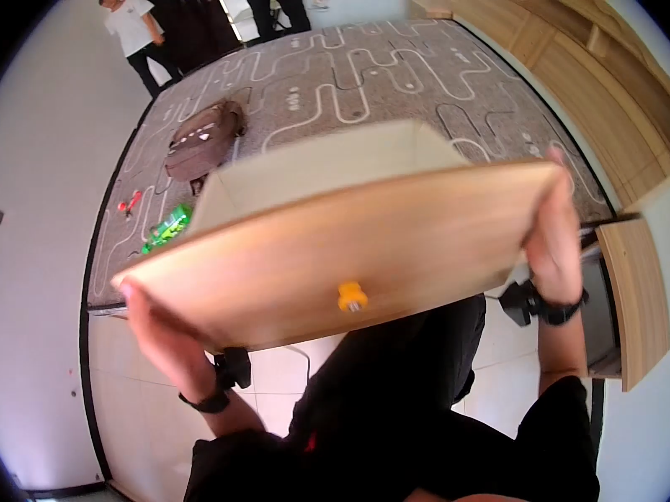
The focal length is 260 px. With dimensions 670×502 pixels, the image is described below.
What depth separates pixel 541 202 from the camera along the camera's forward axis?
0.172m

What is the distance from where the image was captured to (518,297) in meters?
0.239

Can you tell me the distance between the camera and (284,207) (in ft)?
0.502

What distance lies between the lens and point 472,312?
499mm

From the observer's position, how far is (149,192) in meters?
0.803

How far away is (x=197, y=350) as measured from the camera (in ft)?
0.747

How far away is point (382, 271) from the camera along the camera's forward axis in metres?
0.219
